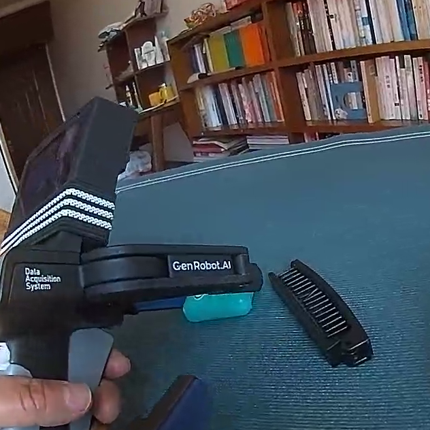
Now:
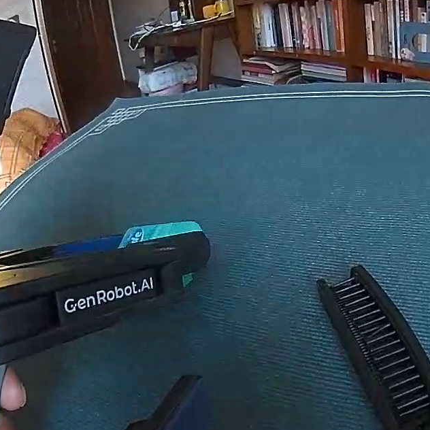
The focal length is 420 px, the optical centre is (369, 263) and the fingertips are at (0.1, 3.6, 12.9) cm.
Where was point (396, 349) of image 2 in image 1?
[323, 300]
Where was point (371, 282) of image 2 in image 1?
[304, 267]
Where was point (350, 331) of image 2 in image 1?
[294, 299]
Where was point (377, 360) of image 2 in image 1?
[311, 309]
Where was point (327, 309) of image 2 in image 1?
[282, 297]
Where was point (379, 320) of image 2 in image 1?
[311, 287]
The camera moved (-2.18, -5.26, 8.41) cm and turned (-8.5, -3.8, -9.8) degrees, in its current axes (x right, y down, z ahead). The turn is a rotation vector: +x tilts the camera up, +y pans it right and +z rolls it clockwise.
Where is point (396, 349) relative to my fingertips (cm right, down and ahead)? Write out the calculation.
Same point in image 1: (323, 300)
Lens distortion: small
Without the rotation = (323, 300) rotated by (8.5, 3.8, 9.8) degrees = (351, 232)
Shift in y = 232 - 349 = -117 px
Pixels from centre = 232 - 263 = -31 px
Depth = (focal length * move down - pixels from centre * move ahead) / shift = (420 * (-5.26) - (-31) * 8.41) / (-117) = (-2209.2 - (-260.71)) / (-117) = -1948.49 / (-117) = 16.7 cm
Right of the camera = (x - centre x) * depth / focal length = (396 - 369) * 16.7 / 420 = 1.1 cm
Down from the camera = (y - centre y) * depth / focal length = (349 - 263) * 16.7 / 420 = 3.4 cm
From the fingertips = (right, down, depth) - fingertips = (1.1, 3.4, 16.7) - (0.1, 3.6, 12.9) = (1.0, -0.2, 3.8) cm
Between the fingers? no
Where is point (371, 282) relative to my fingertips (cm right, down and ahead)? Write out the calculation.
Same point in image 1: (304, 267)
Lens distortion: small
Without the rotation = (304, 267) rotated by (8.5, 3.8, 9.8) degrees = (337, 196)
Shift in y = 196 - 282 = -86 px
Pixels from centre = 196 - 263 = -67 px
Depth = (focal length * move down - pixels from centre * move ahead) / shift = (420 * (-5.26) - (-67) * 8.41) / (-86) = (-2209.2 - (-563.47)) / (-86) = -1645.73 / (-86) = 19.1 cm
Right of the camera = (x - centre x) * depth / focal length = (371 - 369) * 19.1 / 420 = 0.1 cm
Down from the camera = (y - centre y) * depth / focal length = (282 - 263) * 19.1 / 420 = 0.9 cm
From the fingertips = (right, down, depth) - fingertips = (0.1, 0.9, 19.1) - (0.1, 3.6, 12.9) = (0.0, -2.7, 6.2) cm
Between the fingers? no
